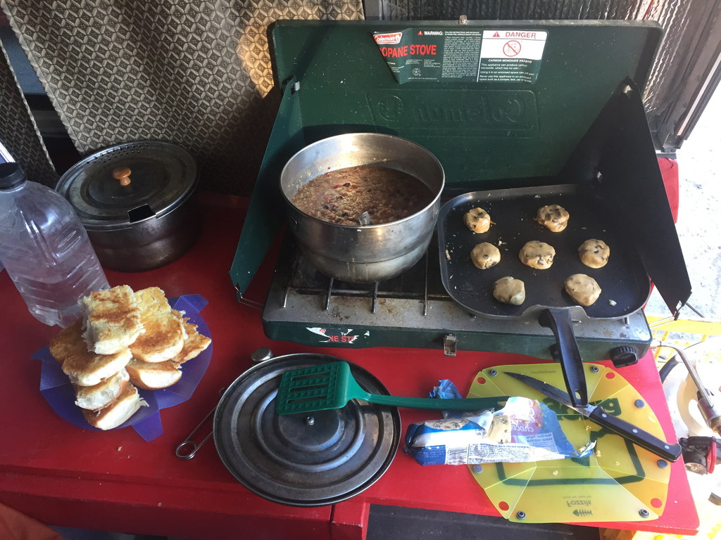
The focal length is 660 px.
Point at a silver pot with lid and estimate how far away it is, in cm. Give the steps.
Pixel: (136, 202)
Opposite edges: (76, 163), (193, 242)
Span in pixels = sqrt((193 - 76)**2 + (242 - 163)**2) = 141 px
Actual span ~ 21.5 cm
Depth = focal length * actual span / span in pixels = 660 * 21.5 / 141 = 100.6 cm
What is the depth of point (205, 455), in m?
0.827
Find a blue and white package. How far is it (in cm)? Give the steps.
Pixel: (493, 437)
Opposite edges: (405, 441), (594, 443)
Span in pixels = sqrt((594 - 405)**2 + (443 - 441)**2) = 189 px
Actual span ~ 23.1 cm
Depth = focal length * actual span / span in pixels = 660 * 23.1 / 189 = 80.7 cm
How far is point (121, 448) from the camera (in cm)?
83.8
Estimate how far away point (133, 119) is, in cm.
105.1
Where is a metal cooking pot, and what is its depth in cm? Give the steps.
Pixel: (362, 240)
Opposite edges: (357, 133), (368, 281)
Span in pixels = sqrt((368 - 357)**2 + (281 - 133)**2) = 148 px
Actual span ~ 19.9 cm
Depth = focal length * actual span / span in pixels = 660 * 19.9 / 148 = 88.7 cm
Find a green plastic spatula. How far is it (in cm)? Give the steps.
Pixel: (347, 388)
Opposite edges: (279, 386), (505, 401)
Span in pixels = sqrt((505 - 279)**2 + (401 - 386)**2) = 226 px
Actual span ~ 27.7 cm
Depth = focal length * actual span / span in pixels = 660 * 27.7 / 226 = 80.9 cm
